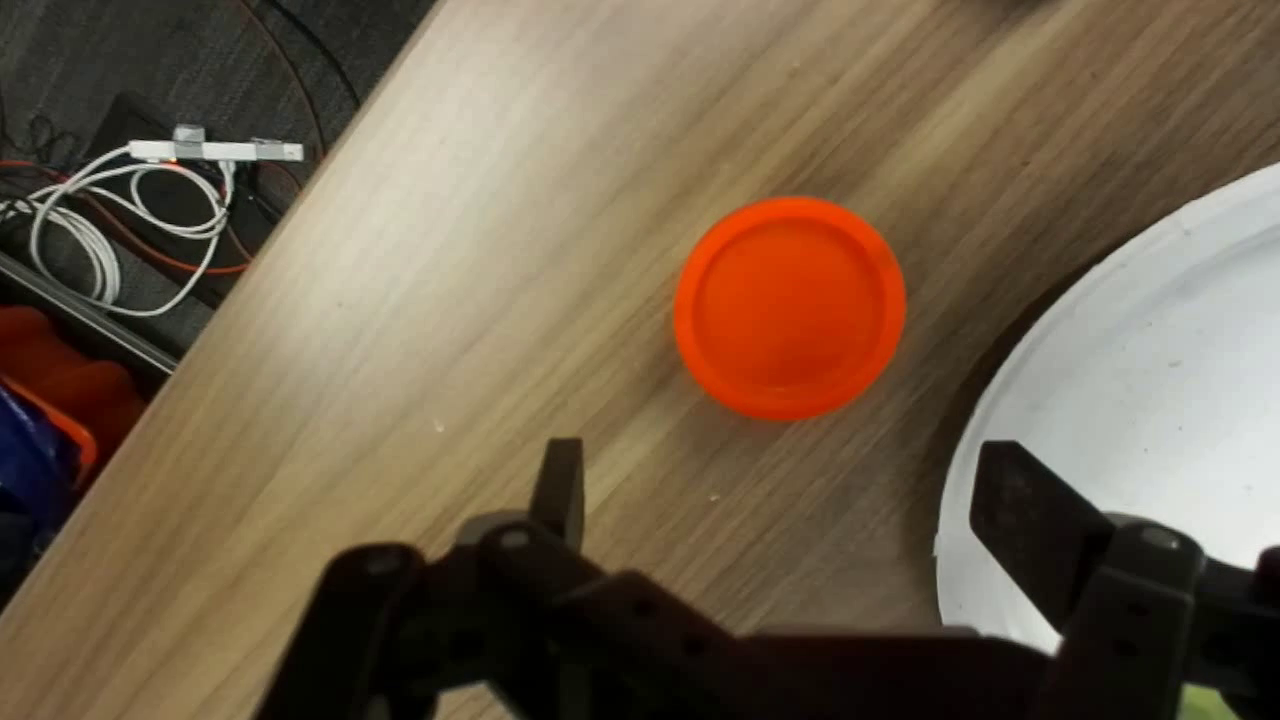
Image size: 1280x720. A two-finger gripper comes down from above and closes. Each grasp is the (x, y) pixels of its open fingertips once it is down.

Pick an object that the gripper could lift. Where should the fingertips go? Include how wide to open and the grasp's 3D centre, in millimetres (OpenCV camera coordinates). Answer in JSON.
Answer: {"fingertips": [[658, 366], [898, 206]], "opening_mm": 73, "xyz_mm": [33, -20, 191]}

